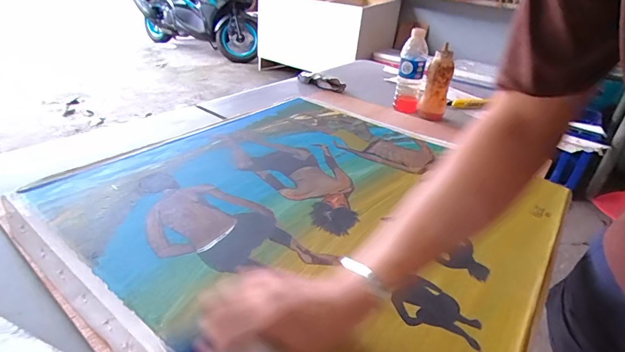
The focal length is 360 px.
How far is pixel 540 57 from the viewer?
0.280 meters

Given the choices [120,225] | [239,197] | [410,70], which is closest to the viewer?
[120,225]

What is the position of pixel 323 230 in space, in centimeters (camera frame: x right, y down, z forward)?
(1.4, 7.3, 49.0)

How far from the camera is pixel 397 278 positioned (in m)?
0.335

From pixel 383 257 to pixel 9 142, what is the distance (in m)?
2.620

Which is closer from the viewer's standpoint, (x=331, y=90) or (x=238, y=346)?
(x=238, y=346)

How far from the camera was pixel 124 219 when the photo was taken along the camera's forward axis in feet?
1.566

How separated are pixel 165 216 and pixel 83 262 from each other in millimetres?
108

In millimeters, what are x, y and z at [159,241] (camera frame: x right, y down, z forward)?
(-190, 82, 450)

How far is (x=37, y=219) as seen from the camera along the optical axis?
460mm

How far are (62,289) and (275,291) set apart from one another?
23.6 centimetres

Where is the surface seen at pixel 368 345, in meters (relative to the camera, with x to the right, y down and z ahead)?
(0.053, 0.160, 0.340)

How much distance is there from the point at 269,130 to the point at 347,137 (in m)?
0.161

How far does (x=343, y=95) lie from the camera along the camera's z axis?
100.9 cm

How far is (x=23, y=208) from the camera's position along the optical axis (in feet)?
1.549

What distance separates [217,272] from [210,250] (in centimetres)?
4.0

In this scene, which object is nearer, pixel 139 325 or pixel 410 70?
pixel 139 325

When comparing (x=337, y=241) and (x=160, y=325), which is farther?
(x=337, y=241)

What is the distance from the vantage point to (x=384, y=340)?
34.8 centimetres

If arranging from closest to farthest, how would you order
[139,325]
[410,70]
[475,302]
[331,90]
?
[139,325] → [475,302] → [410,70] → [331,90]

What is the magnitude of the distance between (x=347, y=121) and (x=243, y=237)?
0.438 m

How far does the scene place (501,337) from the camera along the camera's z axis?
1.200 feet

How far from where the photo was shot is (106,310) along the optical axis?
358 mm
